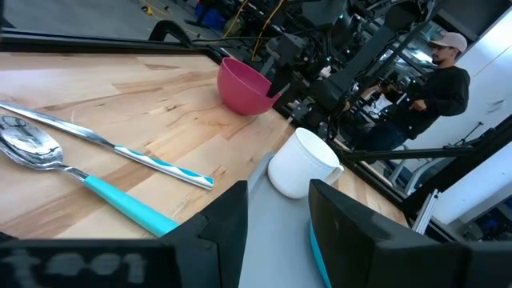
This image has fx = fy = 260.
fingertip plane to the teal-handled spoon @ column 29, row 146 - 10.5 cm
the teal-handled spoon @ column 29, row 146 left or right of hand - left
